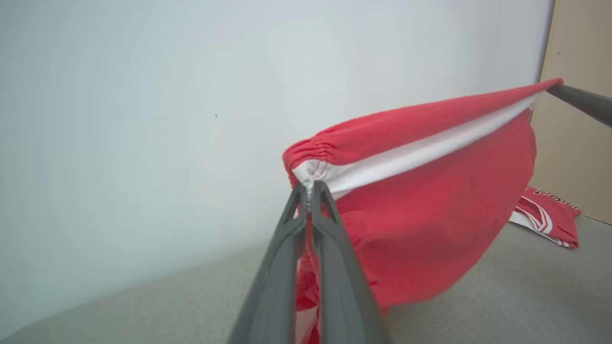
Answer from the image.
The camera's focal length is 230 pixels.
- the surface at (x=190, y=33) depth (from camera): 43.8 cm
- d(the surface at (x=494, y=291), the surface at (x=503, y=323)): 5.3 cm
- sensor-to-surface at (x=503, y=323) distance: 28.1 cm
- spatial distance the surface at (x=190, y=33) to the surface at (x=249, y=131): 22.5 cm
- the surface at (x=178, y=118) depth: 48.8 cm
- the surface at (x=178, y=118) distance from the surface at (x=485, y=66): 93.8 cm
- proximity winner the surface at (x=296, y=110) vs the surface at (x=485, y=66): the surface at (x=296, y=110)
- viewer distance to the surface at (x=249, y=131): 55.9 cm
